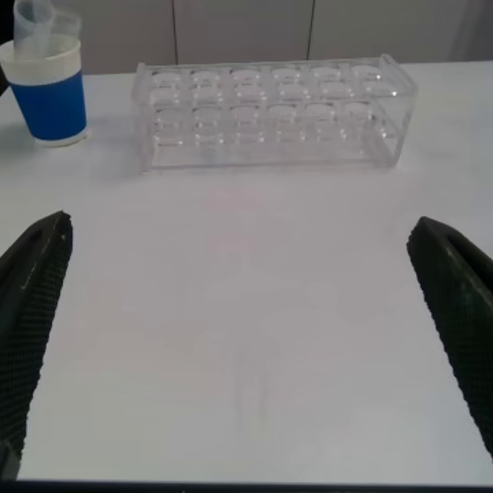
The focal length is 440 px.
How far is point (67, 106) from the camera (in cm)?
43.0
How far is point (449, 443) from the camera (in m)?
0.221
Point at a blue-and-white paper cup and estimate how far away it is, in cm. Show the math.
Pixel: (44, 80)
Edges: (14, 95), (83, 89)
Size in the image = sqrt((83 - 14)^2 + (95 - 89)^2) = 69 px
Physical size ≈ 6.4 cm
Depth = focal length * physical size / size in the image = 440 * 6.4 / 69 = 40.8 cm
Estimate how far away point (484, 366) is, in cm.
8.7
